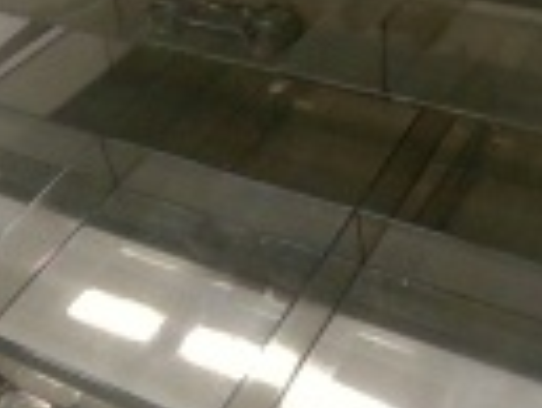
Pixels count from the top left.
**Question:** I want to know how far point <502, 107> is from the camera.
**Answer:** 18.5 cm.

**Question:** Need depth of point <426, 376> from the camera.
**Answer:** 22.7 cm.

**Question:** From the camera, how far is point <182, 233>?
**Answer:** 25.7 cm.

**Question:** depth check: point <144, 363> vs point <308, 73>, which is farther
**Answer:** Point <144, 363>.

**Question:** depth from camera for point <73, 325>
**Answer:** 25.3 cm.

